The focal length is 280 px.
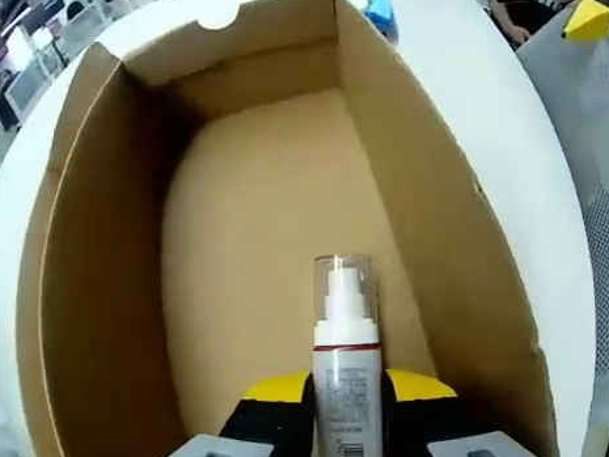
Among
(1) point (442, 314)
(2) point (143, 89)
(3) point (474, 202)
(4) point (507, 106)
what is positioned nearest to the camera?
(3) point (474, 202)

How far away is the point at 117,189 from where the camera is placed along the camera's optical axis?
0.137m

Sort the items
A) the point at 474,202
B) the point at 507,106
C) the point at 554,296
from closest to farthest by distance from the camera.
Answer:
the point at 474,202
the point at 554,296
the point at 507,106

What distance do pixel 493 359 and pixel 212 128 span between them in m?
0.227

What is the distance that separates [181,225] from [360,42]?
0.500 feet

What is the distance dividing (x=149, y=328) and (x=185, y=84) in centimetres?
16.4

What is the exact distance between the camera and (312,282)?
0.145 meters

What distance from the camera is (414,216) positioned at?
108 millimetres

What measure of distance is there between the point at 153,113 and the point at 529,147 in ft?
0.992

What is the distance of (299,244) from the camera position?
155 mm

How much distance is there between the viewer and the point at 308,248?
0.501ft

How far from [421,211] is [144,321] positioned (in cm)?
15.7

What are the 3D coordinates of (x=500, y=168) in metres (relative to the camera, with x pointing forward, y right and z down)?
(0.163, 0.142, -0.048)

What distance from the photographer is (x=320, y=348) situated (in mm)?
106

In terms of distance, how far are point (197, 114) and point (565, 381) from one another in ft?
1.095

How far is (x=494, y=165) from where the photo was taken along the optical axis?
0.165m

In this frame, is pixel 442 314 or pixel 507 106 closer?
pixel 442 314

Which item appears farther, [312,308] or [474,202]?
[312,308]

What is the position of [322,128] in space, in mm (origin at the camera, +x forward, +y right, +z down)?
(187, 11, -70)

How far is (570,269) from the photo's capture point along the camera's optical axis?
12.5cm

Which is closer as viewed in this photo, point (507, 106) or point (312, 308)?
point (312, 308)

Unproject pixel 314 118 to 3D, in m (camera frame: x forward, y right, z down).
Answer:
(0.193, 0.005, -0.081)

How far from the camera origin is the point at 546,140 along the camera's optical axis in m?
0.170
